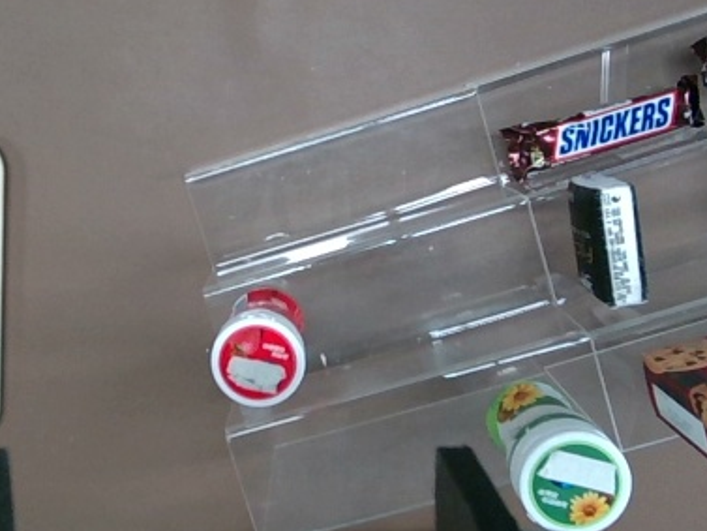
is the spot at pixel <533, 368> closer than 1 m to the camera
Yes.

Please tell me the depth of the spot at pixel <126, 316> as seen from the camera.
59 cm.

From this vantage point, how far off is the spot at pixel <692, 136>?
54 cm.

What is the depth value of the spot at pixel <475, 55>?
56 cm.

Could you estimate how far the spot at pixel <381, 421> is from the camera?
55 cm.

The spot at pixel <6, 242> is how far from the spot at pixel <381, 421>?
33 cm.

